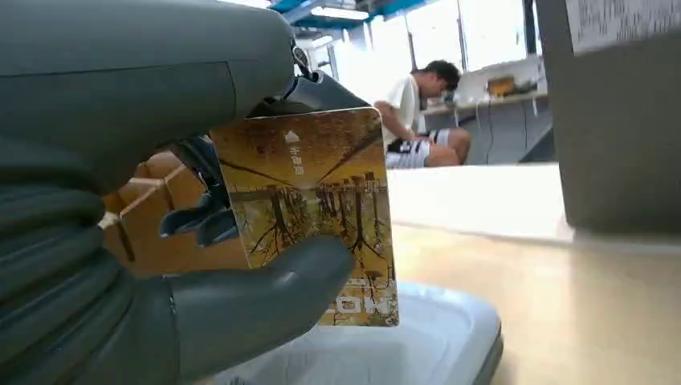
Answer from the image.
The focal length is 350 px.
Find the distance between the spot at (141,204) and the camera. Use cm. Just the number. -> 18.3
